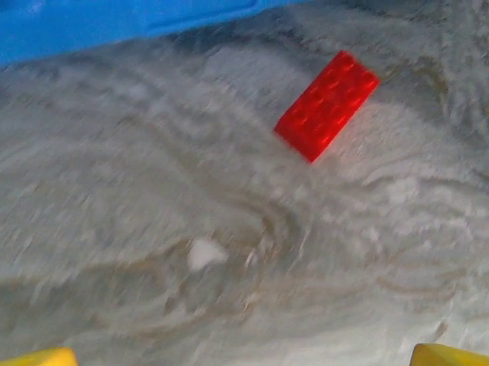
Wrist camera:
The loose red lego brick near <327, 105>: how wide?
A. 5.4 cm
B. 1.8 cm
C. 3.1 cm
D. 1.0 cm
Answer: C
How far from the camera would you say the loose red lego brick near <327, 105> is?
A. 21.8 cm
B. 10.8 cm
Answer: A
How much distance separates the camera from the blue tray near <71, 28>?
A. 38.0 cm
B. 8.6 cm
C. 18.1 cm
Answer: C
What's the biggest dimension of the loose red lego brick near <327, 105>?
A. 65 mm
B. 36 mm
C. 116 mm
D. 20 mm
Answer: A
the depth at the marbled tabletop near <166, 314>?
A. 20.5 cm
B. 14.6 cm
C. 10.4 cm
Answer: A
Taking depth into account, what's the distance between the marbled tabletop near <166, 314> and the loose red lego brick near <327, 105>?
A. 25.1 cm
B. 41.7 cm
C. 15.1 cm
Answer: C
